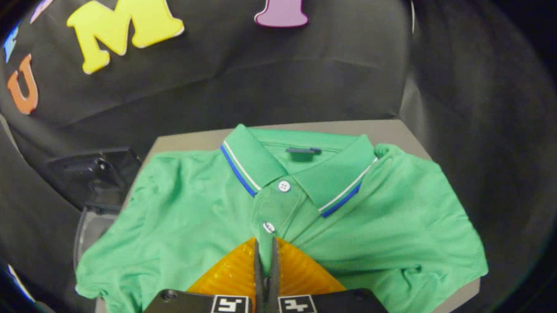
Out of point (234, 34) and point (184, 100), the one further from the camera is point (184, 100).
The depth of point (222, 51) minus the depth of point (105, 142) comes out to -13.2 cm.
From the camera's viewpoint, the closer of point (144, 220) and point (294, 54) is point (144, 220).
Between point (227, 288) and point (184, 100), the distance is 60.0 cm.
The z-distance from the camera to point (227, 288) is 7.6 cm.
